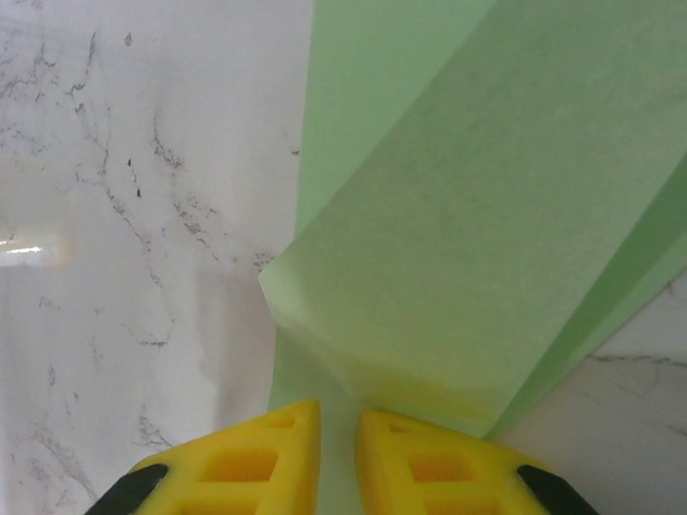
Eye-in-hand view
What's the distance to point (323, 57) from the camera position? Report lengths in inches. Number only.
3
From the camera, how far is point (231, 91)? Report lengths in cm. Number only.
10
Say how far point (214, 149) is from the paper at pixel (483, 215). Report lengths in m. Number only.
0.07
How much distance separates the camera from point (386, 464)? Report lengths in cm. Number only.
6
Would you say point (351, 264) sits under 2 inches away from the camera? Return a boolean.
false
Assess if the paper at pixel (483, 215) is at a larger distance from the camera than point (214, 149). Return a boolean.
false
